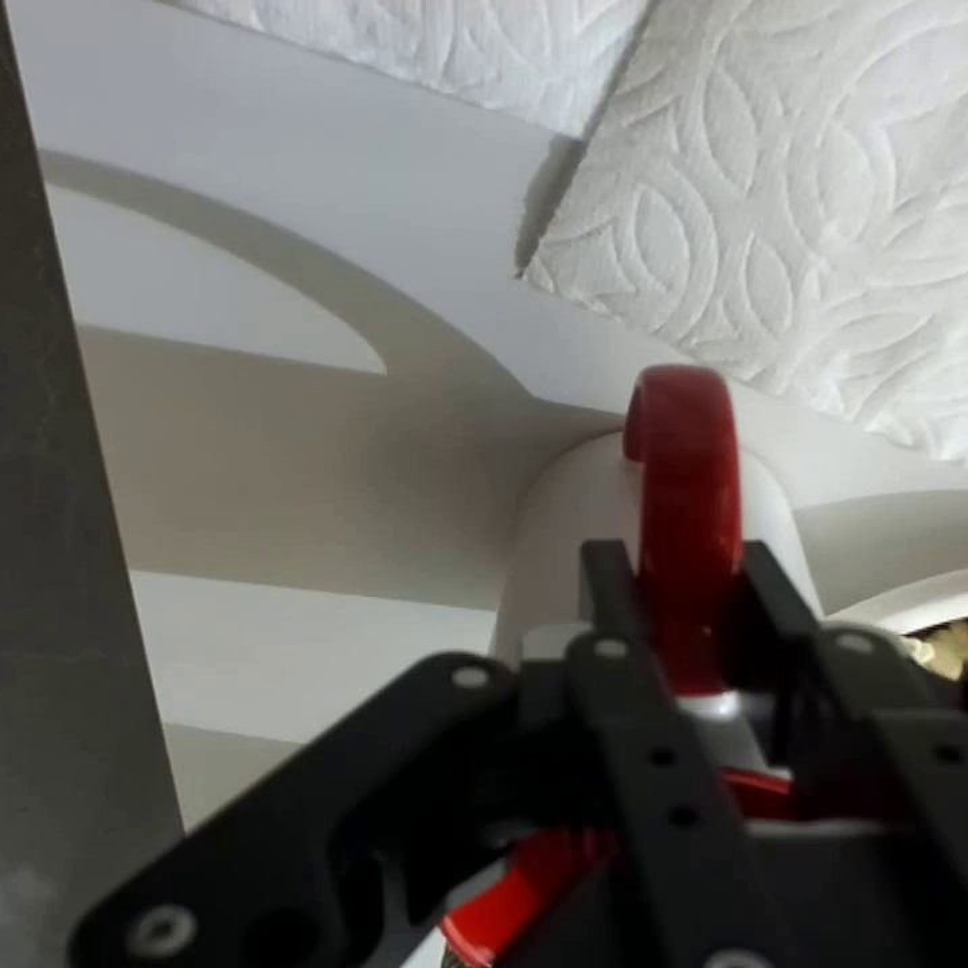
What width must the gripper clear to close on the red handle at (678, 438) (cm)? 1.6cm
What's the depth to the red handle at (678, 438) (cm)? 16.0cm
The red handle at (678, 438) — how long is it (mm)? 55mm
